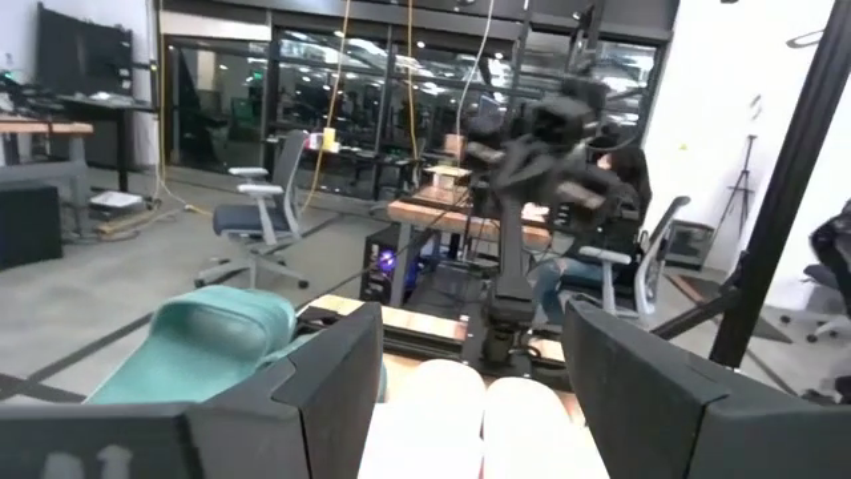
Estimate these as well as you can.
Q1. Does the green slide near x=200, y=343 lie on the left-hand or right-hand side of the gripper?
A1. left

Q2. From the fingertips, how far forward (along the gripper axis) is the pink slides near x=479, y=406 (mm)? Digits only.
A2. 219

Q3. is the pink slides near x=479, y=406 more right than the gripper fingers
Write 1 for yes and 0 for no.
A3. 1

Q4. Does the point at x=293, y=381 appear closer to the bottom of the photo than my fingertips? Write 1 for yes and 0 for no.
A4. 1

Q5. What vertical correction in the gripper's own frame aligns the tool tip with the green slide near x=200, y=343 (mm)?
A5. 155 down

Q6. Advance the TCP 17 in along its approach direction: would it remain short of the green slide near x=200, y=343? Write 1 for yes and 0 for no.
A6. 0

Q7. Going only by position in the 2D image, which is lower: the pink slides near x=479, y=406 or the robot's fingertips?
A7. the pink slides near x=479, y=406

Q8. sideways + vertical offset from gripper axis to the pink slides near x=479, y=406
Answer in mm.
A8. 34 right / 216 down

